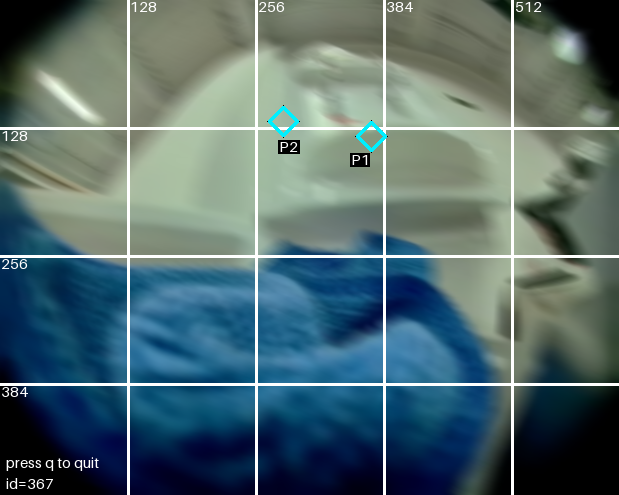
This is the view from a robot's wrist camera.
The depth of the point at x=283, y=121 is 5.7 inches.
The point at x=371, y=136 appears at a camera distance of 3.5 inches.
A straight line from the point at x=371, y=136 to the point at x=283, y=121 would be 4.8 inches long.
